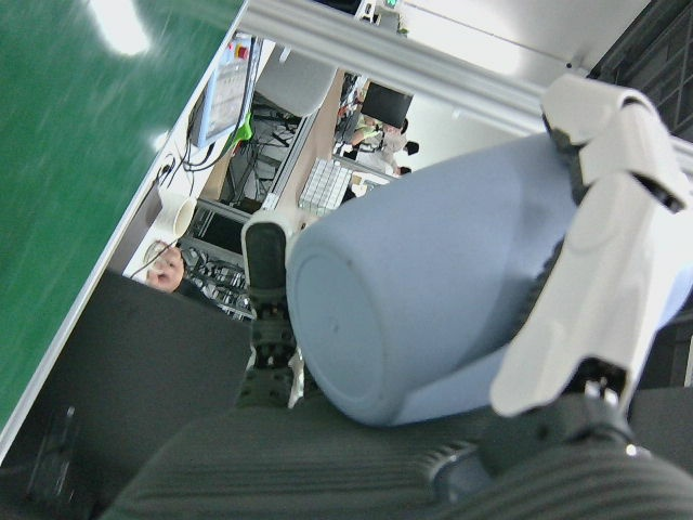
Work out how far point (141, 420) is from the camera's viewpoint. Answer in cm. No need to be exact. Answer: That's 61 cm.
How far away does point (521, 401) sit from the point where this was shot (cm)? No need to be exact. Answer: I'd estimate 8 cm.
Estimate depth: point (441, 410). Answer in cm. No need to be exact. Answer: About 11 cm from the camera.
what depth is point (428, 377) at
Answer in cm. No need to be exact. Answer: Its depth is about 11 cm.
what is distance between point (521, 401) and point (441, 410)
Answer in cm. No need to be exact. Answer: Around 3 cm.
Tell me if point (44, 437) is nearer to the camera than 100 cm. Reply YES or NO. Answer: YES
